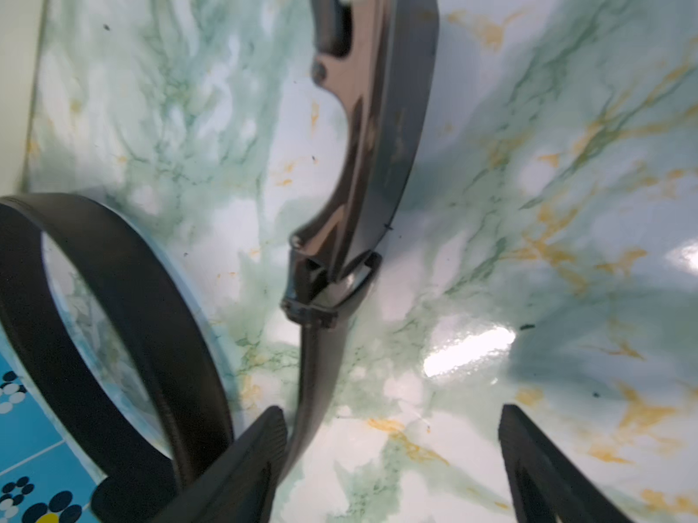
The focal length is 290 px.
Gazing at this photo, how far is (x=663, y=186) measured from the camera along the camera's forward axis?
0.064 m

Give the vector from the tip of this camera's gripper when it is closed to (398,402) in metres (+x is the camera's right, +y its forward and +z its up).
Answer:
(0.011, 0.037, -0.011)

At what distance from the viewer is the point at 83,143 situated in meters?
0.198

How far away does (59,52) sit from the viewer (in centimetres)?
17.9

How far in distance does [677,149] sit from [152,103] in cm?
20.1

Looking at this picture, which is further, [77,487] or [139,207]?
[77,487]

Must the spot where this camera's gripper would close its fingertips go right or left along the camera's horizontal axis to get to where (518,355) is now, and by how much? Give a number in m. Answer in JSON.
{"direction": "right", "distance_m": 0.047}

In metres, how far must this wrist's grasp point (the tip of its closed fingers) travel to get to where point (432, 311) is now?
0.040

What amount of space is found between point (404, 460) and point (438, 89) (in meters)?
0.151

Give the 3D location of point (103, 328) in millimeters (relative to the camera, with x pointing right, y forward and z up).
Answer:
(-216, 290, -55)

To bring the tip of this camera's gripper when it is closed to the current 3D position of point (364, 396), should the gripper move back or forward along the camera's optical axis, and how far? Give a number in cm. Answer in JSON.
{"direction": "forward", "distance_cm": 4.8}

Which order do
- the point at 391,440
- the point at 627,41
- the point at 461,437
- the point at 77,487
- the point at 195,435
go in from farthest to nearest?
the point at 77,487 → the point at 195,435 → the point at 391,440 → the point at 461,437 → the point at 627,41

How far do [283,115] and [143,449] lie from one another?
0.351 meters

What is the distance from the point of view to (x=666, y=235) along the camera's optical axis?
66mm

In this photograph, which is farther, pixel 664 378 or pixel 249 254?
pixel 249 254

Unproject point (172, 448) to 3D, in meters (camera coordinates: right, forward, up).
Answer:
(-0.094, 0.174, -0.095)

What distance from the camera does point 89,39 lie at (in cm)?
16.2

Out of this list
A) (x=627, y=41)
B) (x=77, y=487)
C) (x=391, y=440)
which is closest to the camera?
(x=627, y=41)

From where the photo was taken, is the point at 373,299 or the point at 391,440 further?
the point at 391,440

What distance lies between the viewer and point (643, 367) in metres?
0.077

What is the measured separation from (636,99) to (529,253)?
0.141ft

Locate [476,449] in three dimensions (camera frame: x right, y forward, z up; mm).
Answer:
(54, 119, -74)

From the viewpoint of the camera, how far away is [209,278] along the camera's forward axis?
0.177m

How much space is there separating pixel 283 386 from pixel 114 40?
0.601ft

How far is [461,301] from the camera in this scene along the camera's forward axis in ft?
0.332

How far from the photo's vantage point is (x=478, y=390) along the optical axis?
0.358ft

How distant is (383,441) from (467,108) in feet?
0.468
